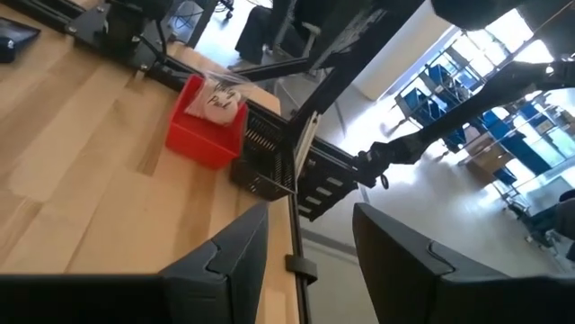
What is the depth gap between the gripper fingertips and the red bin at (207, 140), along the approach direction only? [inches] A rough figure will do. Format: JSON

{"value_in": 12}

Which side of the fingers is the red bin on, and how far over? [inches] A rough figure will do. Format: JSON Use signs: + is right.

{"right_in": -5}

